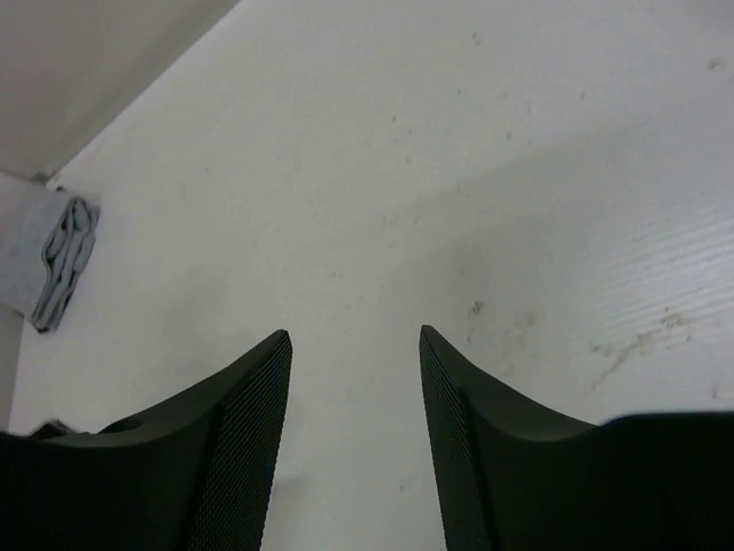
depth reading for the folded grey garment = 59 cm
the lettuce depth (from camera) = not found
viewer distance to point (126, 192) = 57 cm
